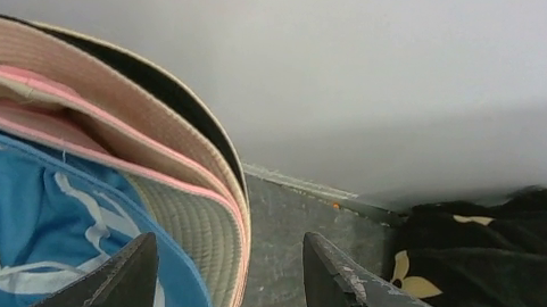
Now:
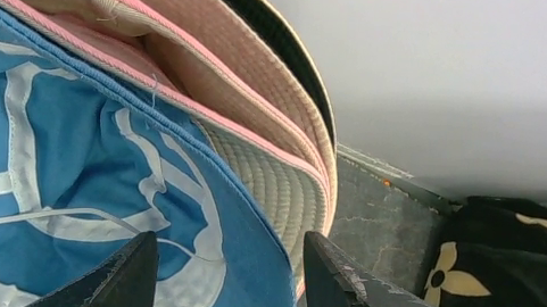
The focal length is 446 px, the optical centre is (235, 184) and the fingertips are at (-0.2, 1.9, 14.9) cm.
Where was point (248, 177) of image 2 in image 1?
[173, 211]
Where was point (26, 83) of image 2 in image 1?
out of view
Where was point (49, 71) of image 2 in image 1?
out of view
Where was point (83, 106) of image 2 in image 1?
[28, 172]
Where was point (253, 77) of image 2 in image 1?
[162, 129]
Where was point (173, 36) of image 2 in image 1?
[79, 108]
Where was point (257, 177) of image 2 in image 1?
[180, 210]
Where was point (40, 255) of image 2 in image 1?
out of view
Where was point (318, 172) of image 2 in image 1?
[224, 198]
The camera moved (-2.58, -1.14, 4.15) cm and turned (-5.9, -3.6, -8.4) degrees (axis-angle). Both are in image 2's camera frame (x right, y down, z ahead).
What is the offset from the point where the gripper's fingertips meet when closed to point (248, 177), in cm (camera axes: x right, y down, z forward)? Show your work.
In image 1: (173, 211)
Lens distortion: small
With the camera's turn undone = (173, 211) rotated by (5.9, 3.6, 8.4) degrees = (201, 158)
Shift in x = 201 - 248 = -47 px
Pixels from centre = 201 - 235 = -34 px
Depth = (focal length * move right - pixels from centre * move ahead) / shift = (446 * (-2.58) - (-34) * 4.15) / (-47) = (-1150.68 - (-141.1)) / (-47) = -1009.58 / (-47) = 21.5 cm
Right of the camera = (x - centre x) * depth / focal length = (248 - 235) * 21.5 / 446 = 0.6 cm
Down from the camera = (y - centre y) * depth / focal length = (177 - 184) * 21.5 / 446 = -0.3 cm
Offset = (right, down, depth) - fingertips = (0.6, -0.3, 21.5) - (-0.2, 1.9, 14.9) = (0.8, -2.2, 6.6) cm
Between the fingers? no
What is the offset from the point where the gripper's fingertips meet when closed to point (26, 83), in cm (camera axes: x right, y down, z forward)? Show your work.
In image 1: out of view, so can't triangulate
Estimated depth: about 24.1 cm
Right of the camera = (x - centre x) * depth / focal length = (26 - 235) * 24.1 / 446 = -11.3 cm
Down from the camera = (y - centre y) * depth / focal length = (83 - 184) * 24.1 / 446 = -5.5 cm
Offset = (right, down, depth) - fingertips = (-11.3, -5.5, 24.1) - (-0.2, 1.9, 14.9) = (-11.1, -7.4, 9.2) cm
Between the fingers? no
